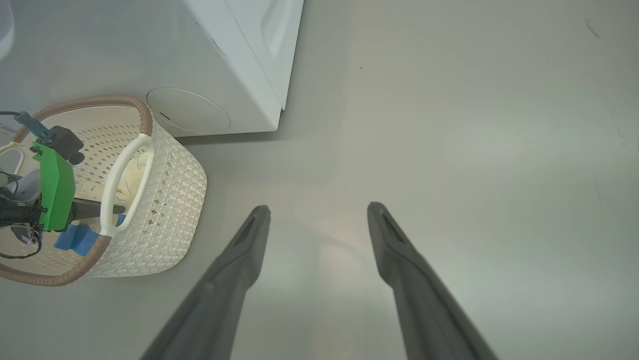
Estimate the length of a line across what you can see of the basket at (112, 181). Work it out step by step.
Real size ≈ 20.3 cm
Endpoints: (90, 276), (133, 98)
Apparent size = √((133 - 90)² + (276 - 98)²) = 183 px
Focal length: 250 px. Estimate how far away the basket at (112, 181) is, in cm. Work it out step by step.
Depth = focal length · real size / apparent size = 250 · 20.3 / 183 = 27.7 cm
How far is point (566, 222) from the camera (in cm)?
26.8
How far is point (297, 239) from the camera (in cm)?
33.1
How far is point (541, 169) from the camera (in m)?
0.294
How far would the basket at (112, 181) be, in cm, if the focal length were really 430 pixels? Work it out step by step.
Depth = focal length · real size / apparent size = 430 · 20.3 / 183 = 47.7 cm
